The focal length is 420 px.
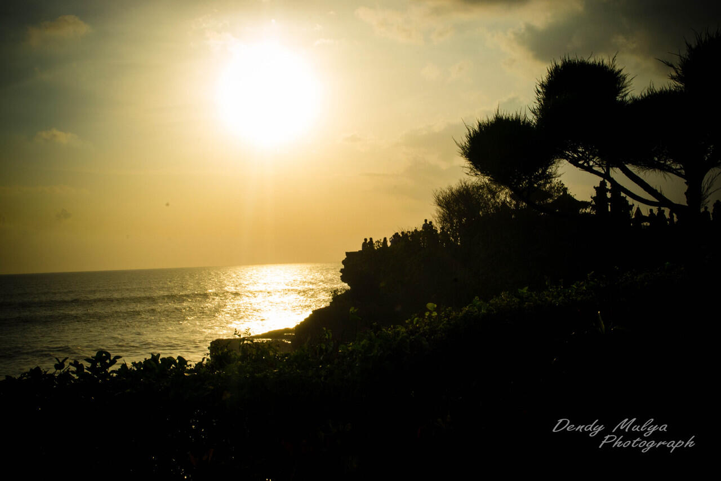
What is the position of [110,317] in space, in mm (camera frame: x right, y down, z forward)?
(-37435, 11480, 63031)

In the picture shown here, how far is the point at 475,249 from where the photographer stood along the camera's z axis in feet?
79.7

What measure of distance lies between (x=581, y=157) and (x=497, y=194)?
7443 mm

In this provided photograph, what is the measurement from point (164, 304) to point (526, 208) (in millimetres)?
73980

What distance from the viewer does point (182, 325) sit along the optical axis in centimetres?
5512

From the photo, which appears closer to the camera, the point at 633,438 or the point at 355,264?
the point at 633,438

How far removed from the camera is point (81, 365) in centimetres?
404

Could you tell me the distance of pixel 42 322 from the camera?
195 ft

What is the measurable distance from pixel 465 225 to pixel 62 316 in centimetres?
6695

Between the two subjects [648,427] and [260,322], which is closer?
[648,427]

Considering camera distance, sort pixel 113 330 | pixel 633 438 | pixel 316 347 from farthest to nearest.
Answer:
1. pixel 113 330
2. pixel 316 347
3. pixel 633 438

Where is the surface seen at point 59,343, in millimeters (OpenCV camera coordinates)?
(-31212, 10648, 43688)

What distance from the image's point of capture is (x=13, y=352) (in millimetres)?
40719

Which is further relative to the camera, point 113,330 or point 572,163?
point 113,330

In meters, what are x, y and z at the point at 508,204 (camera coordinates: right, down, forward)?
(10.33, -2.48, 29.38)

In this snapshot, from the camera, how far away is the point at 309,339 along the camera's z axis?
19.1 feet

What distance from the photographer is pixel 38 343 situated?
44594 mm

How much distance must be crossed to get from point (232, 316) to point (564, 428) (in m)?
66.0

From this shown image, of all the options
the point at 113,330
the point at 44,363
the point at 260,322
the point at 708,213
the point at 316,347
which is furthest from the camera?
the point at 260,322

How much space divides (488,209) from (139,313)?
195 feet

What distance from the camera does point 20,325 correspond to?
58.2 m

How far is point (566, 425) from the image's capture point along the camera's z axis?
418 cm

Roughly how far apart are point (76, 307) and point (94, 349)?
4491 cm
